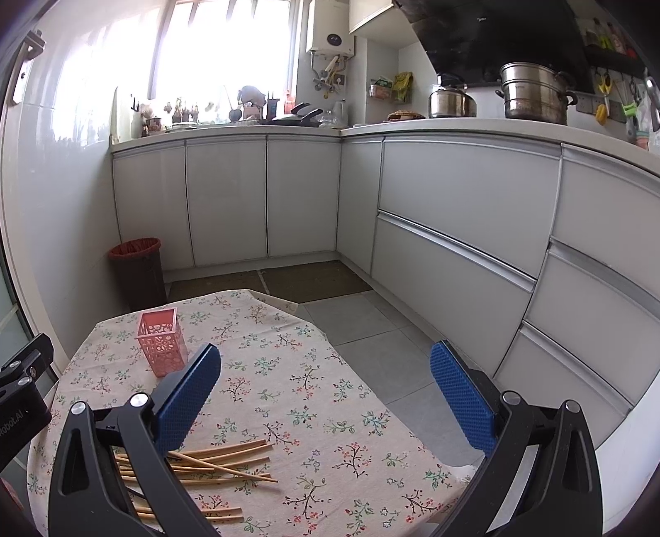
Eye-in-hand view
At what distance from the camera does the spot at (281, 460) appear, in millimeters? Close to 264 millimeters.
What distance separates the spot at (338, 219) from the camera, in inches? The spot at (338, 219) sits about 56.7 inches away.
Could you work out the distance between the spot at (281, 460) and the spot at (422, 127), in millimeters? They're about 921 millimeters apart.
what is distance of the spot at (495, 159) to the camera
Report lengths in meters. 0.521 meters from the camera.
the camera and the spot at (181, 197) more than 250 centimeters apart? nope
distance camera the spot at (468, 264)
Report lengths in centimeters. I'd estimate 67.4 centimeters.
